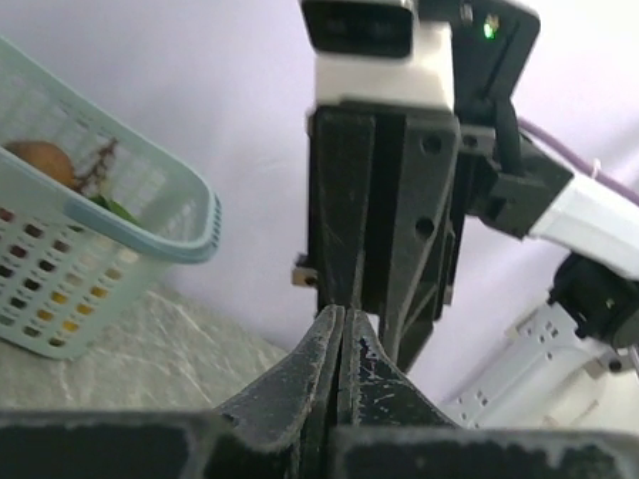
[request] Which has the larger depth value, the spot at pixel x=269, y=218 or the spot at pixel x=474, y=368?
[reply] the spot at pixel x=474, y=368
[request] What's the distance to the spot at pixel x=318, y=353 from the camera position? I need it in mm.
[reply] approximately 108 mm
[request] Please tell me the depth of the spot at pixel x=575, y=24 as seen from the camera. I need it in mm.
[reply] approximately 746 mm
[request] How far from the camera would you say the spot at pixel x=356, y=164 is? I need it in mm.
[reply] approximately 220 mm
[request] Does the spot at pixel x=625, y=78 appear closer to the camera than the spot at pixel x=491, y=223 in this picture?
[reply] no
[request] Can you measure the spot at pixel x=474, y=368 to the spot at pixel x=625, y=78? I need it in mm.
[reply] approximately 549 mm
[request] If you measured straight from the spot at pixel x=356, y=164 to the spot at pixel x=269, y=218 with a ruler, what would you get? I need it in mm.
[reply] approximately 564 mm
